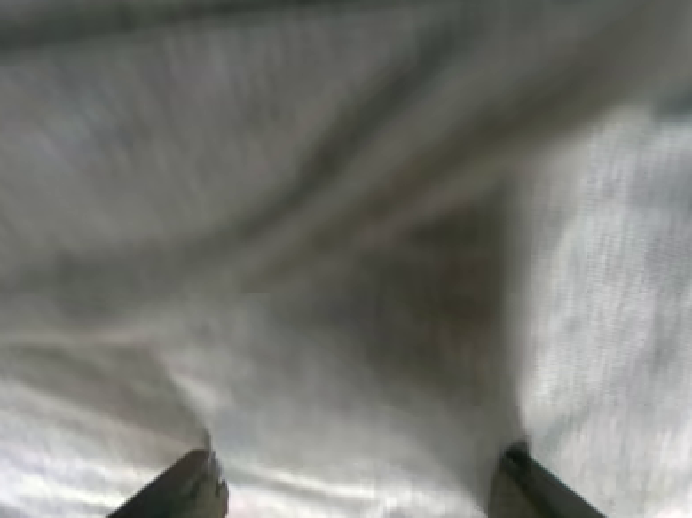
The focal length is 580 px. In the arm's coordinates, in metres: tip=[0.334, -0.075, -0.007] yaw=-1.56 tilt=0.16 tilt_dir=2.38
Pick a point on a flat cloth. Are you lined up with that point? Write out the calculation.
Flat cloth: pixel (327, 272)
Spot straight below the gripper: (356, 463)
Gap right in the picture: about -0.005 m
Gap up in the picture: about 0.037 m
Picture right, in the arm's axes = (cos(yaw), sin(yaw)) = (cos(-1.56), sin(-1.56)) = (0.011, -1.000)
Picture up, in the arm's axes = (-sin(yaw), cos(yaw)) = (1.000, 0.011)
Move = gap right * picture right + gap up * picture up = -0.005 * (0.011, -1.000) + 0.037 * (1.000, 0.011) = (0.037, 0.005) m
Target = tip + move = (0.334, -0.075) + (0.037, 0.005) = (0.371, -0.070) m
Length of the move = sqrt(0.037^2 + 0.005^2) = 0.037 m
Lined up (within 0.02 m)? 0.037 >= 0.02, so no
